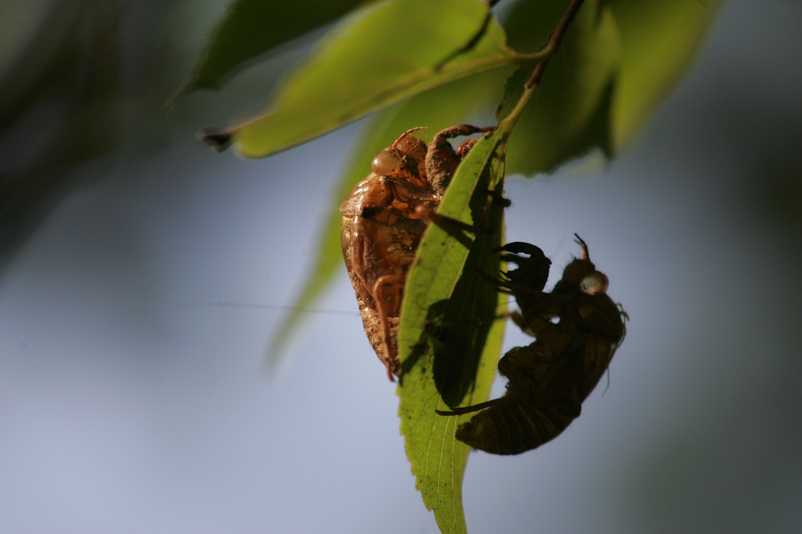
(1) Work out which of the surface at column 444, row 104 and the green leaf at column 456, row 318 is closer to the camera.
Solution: green leaf at column 456, row 318
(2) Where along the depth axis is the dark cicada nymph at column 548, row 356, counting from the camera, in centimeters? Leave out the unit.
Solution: 12.4
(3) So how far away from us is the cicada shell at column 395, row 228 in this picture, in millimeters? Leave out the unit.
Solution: 125
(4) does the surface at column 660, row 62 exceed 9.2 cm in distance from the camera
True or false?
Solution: true
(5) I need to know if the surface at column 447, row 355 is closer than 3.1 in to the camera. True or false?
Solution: false
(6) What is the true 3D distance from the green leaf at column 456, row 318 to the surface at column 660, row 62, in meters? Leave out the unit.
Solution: 0.047
